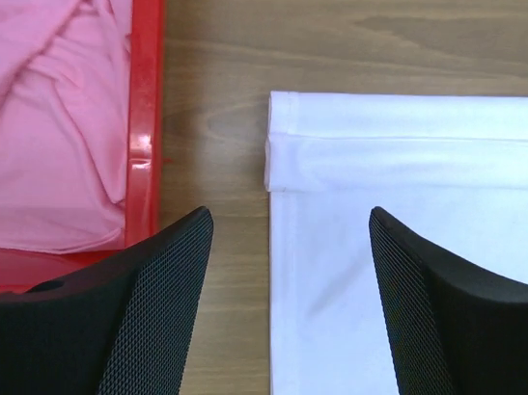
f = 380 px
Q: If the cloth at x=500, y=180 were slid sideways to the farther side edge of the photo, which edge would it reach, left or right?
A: left
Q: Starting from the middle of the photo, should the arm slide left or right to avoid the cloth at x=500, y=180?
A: left
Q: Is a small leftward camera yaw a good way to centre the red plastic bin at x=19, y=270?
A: yes
